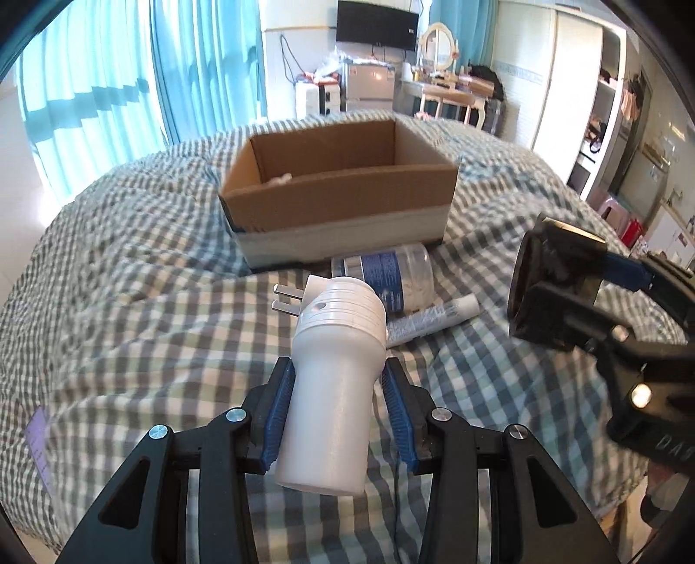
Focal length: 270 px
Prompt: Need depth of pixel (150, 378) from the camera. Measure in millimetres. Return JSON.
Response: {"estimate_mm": 127}

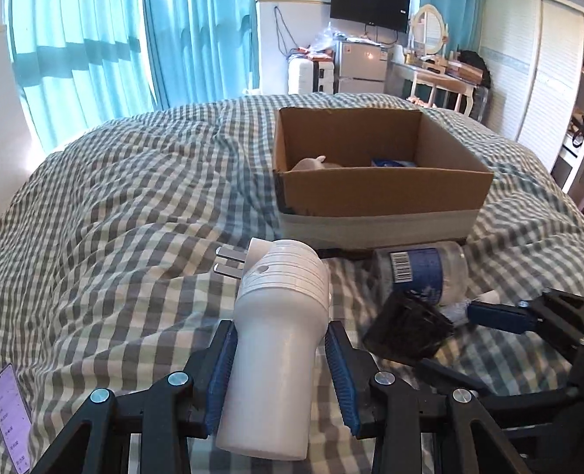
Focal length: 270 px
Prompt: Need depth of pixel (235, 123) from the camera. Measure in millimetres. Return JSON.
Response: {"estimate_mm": 496}

